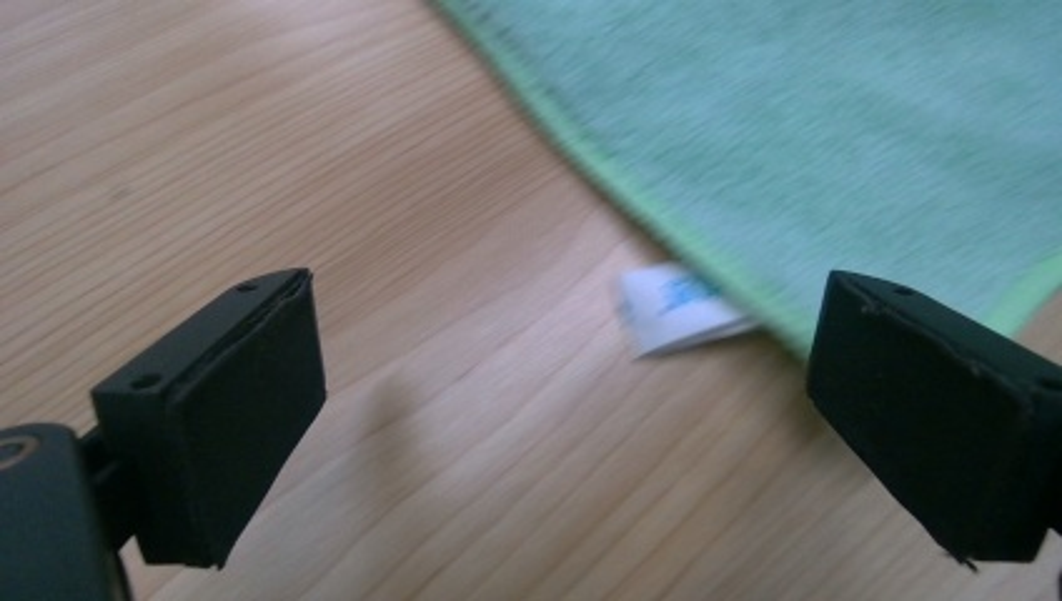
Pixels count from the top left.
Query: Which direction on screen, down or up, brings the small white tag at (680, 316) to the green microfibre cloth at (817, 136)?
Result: up
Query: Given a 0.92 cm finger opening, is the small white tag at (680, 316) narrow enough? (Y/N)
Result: N
